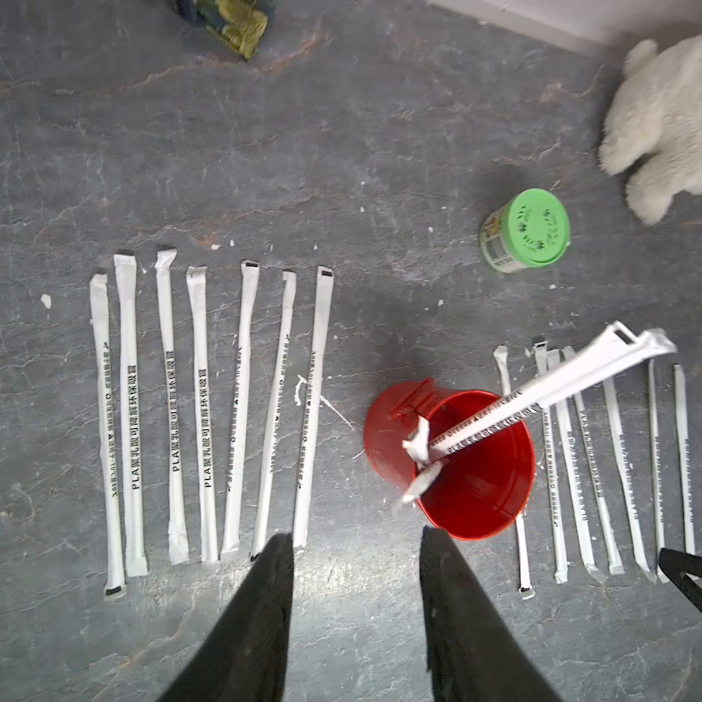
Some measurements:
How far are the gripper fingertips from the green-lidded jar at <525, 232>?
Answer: 339 millimeters
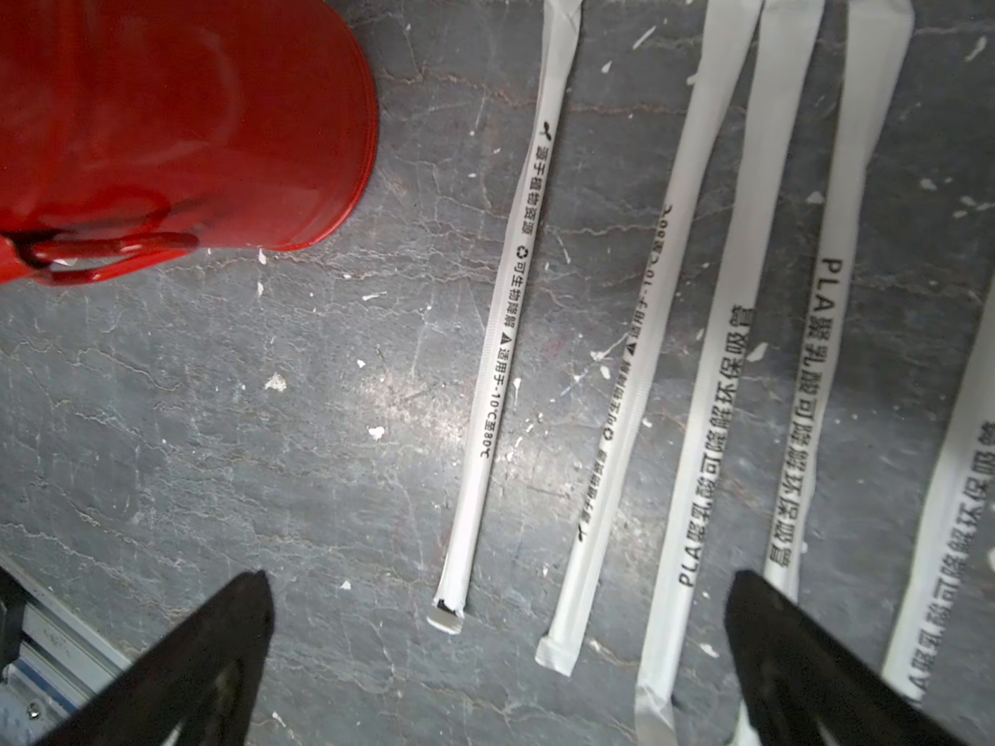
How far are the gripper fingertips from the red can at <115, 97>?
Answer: 122 millimeters
